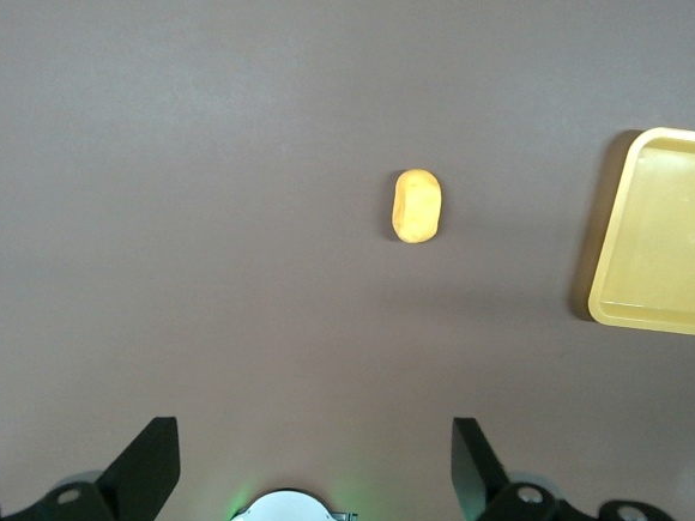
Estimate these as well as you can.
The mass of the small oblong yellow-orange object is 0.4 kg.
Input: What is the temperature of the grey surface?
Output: The photo cannot show this.
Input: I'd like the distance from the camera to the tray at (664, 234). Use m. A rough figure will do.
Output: 0.63 m
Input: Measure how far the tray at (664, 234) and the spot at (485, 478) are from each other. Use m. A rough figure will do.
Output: 0.65 m
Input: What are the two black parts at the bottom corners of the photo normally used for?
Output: Grasping and holding objects.
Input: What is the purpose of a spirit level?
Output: A spirit level is used to check whether a surface is horizontal or vertical.
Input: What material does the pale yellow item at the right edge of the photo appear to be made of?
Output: It appears to be made of plastic.
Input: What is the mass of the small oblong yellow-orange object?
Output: 0.4 kg.
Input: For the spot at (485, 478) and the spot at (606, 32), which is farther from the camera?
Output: the spot at (606, 32)
